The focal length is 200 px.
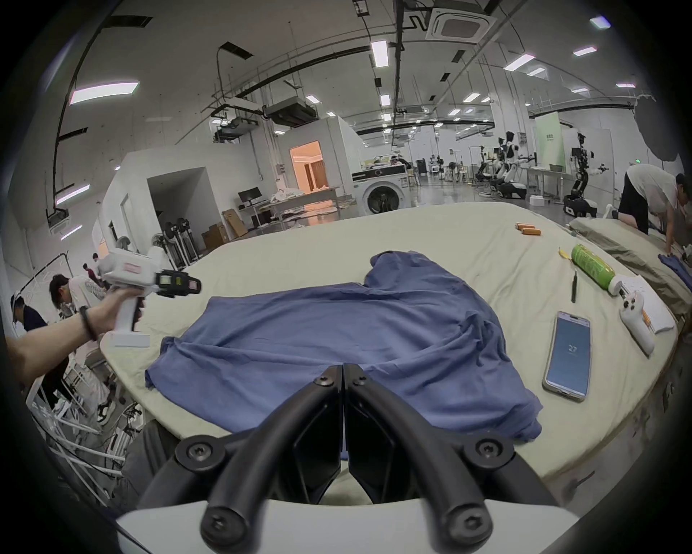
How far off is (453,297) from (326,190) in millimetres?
2117

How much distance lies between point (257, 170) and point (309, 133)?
225.0 cm

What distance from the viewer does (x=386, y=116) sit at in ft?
21.96

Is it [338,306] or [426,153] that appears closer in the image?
[338,306]

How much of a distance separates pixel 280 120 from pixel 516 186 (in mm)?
6675

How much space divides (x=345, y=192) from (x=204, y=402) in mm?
7271

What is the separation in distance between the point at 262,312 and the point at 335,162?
7.15m

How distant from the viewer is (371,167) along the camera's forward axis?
2.08 meters

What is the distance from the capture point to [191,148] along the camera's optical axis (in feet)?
12.43

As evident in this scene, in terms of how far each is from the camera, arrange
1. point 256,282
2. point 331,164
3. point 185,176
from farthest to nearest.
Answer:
point 331,164
point 185,176
point 256,282

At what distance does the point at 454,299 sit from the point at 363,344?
0.17m

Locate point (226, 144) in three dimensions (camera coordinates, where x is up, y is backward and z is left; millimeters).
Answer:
(4255, -4929, 3836)

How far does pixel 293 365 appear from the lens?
29.0 cm

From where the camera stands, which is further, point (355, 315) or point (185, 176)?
point (185, 176)

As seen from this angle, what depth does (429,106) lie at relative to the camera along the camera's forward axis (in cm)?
601.5

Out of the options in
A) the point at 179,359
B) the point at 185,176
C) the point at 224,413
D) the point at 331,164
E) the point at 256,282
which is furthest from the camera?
the point at 331,164

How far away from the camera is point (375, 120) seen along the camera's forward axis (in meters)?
6.91

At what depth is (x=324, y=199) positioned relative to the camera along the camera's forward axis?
224.1cm

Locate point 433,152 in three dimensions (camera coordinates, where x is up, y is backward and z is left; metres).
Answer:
(4.996, -6.777, -3.474)

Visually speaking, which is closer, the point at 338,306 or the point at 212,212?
the point at 338,306

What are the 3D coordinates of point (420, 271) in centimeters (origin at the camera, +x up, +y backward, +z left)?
(1.3, -43.7, -16.4)

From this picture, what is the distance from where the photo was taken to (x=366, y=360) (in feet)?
0.89

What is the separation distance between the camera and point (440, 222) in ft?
2.45
